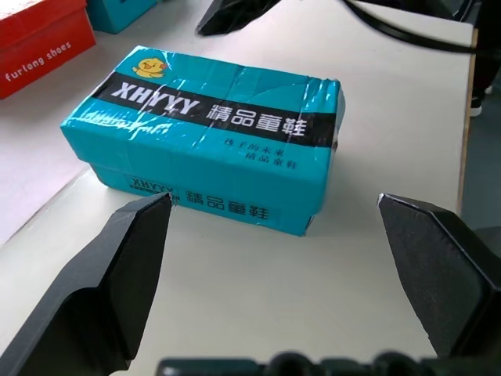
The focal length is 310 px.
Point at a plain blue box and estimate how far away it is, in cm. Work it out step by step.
Position in the image: (236, 139)
Edges: (81, 103), (329, 160)
Size in pixels = sqrt((329 - 81)**2 + (160 - 103)**2) = 254 px
Actual size ~ 22.0 cm
Depth = focal length * actual size / size in pixels = 310 * 22.0 / 254 = 26.9 cm
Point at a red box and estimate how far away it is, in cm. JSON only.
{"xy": [44, 33], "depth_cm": 42.0}
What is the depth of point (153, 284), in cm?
8.6
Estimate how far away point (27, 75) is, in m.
0.428
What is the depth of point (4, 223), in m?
0.304
